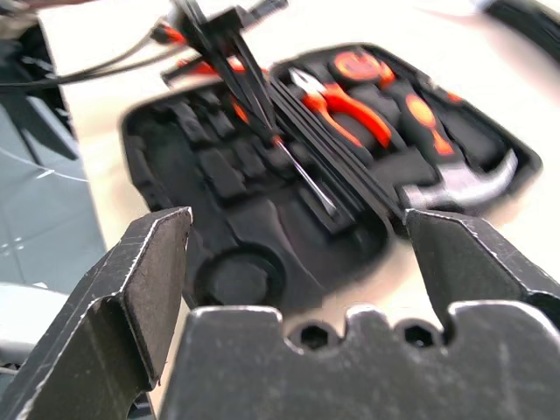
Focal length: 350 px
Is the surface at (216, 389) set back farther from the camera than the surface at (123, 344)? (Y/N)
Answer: N.
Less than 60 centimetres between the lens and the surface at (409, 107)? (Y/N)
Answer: Y.
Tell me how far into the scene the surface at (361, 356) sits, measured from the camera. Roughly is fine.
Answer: 4 centimetres.
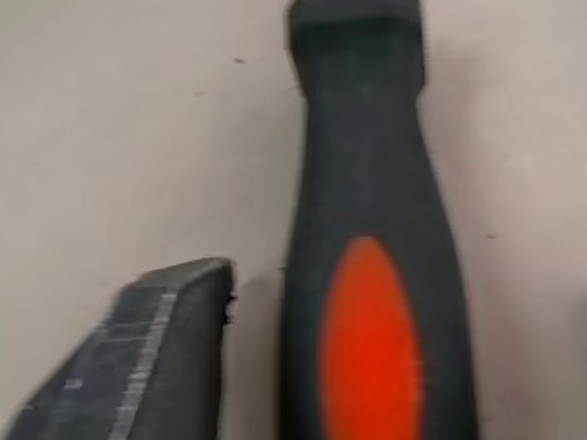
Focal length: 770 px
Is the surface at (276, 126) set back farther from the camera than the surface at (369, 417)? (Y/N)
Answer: Y.
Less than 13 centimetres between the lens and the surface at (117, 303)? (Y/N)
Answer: Y.
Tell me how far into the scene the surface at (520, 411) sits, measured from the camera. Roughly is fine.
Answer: 10 centimetres.
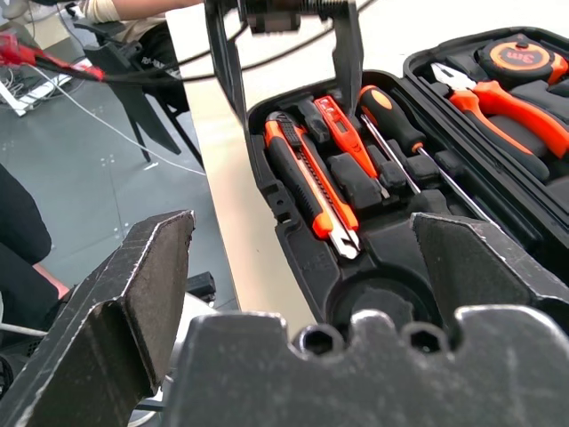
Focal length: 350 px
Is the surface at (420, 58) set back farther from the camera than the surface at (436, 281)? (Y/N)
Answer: Y.
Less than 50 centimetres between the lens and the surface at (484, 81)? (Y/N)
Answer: Y.
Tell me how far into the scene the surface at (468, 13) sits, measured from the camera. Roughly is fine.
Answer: 42 centimetres.
